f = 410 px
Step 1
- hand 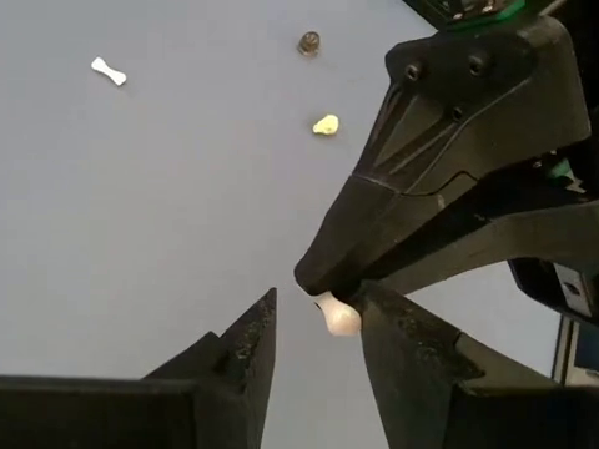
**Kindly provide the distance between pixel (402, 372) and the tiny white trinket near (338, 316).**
Roughly 1.2in.

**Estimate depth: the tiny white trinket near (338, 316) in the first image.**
It's 4.2in away.

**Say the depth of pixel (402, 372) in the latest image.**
I'd say 3.1in.

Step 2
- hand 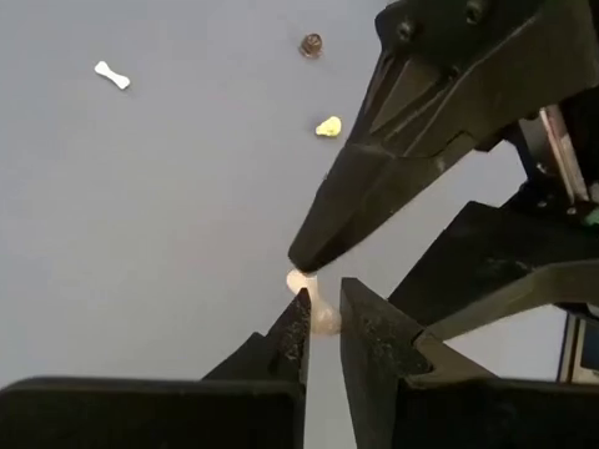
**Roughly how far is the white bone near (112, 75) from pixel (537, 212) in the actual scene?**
~11.1in

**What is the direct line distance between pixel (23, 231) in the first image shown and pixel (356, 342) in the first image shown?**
Just about 9.0in.

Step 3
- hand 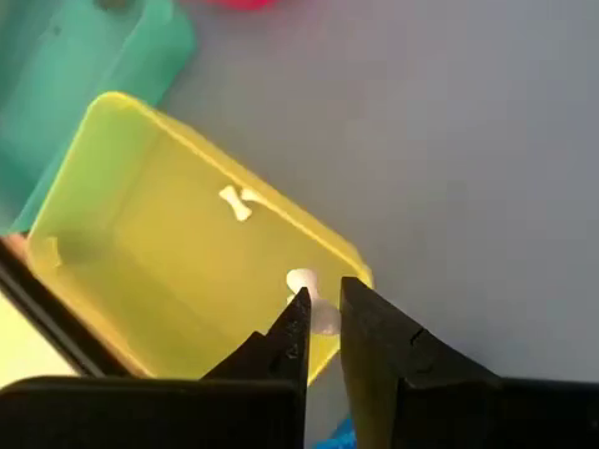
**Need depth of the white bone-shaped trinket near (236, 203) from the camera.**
The white bone-shaped trinket near (236, 203) sits about 10.6in away.

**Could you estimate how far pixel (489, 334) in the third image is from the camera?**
Maybe 9.7in.

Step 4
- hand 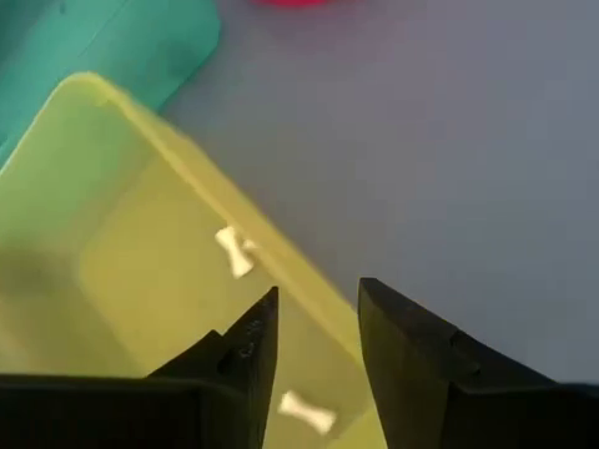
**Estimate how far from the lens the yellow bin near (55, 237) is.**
8.3in.

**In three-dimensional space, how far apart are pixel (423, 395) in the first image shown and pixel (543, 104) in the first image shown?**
It comes to 2.8in.

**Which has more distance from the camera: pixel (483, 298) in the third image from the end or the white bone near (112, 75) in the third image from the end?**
I think the white bone near (112, 75) in the third image from the end.

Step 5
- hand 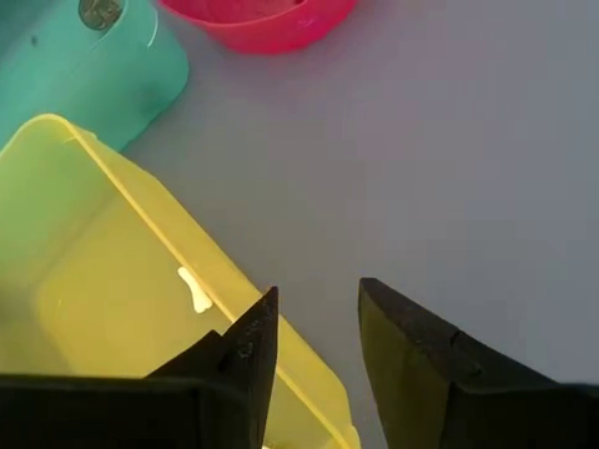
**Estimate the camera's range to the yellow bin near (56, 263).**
About 8.6in from the camera.

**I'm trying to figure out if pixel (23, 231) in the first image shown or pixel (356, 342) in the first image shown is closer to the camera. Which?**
Pixel (23, 231) in the first image shown, I think.

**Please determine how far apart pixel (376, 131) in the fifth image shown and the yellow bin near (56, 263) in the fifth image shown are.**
Roughly 7.4in.

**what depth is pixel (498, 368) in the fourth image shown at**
About 2.5in from the camera.

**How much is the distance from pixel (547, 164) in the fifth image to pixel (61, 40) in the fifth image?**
Around 10.8in, point to point.

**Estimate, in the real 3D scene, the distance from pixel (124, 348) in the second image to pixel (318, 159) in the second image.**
Around 8.2in.

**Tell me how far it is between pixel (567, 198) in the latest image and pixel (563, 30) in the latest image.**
Approximately 2.9in.

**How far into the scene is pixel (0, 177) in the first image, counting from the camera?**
9.0in or so.

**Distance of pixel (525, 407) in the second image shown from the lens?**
Close to 1.4in.

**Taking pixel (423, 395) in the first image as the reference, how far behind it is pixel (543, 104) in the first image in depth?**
1.0in behind.

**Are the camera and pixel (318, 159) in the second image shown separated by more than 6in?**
yep

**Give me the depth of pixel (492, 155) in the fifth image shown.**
7.2in.

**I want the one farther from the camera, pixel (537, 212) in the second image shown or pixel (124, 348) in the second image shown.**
Pixel (124, 348) in the second image shown.

